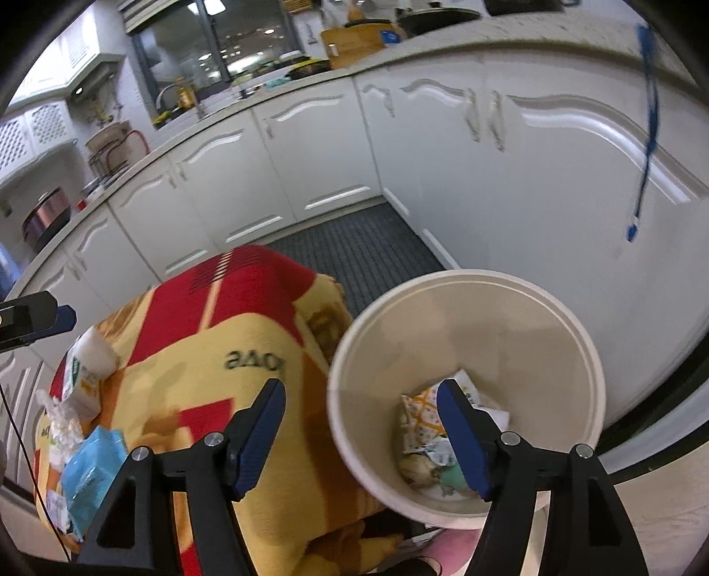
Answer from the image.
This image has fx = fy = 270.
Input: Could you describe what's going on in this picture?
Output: This is a wide-angle view of a kitchen with pale cabinets running along the walls beneath a cluttered countertop. In front, a surface draped with a red and yellow patterned cloth holds a few packages, next to an open round bin with some litter inside. Two pairs of black gripper fingers reach in from the bottom edge.
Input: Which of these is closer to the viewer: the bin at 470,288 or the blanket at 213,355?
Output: The blanket
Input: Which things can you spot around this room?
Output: I can see cabinets, a countertop with kitchen items, a patterned cloth, a round bin with scraps in it, a dark floor mat, a blue cord and black gripper jaws.
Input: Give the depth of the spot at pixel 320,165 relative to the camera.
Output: 46.3 inches
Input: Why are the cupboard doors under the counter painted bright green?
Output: They aren't green; they're white.
